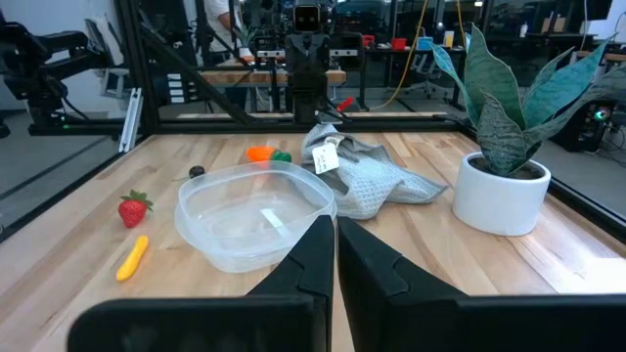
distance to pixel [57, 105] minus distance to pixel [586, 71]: 38.9 cm
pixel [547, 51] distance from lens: 348.8 cm
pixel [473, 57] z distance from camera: 32.7 cm
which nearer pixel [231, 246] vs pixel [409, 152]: pixel [231, 246]
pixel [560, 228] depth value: 39.5 cm
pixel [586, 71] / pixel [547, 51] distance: 410.9 cm
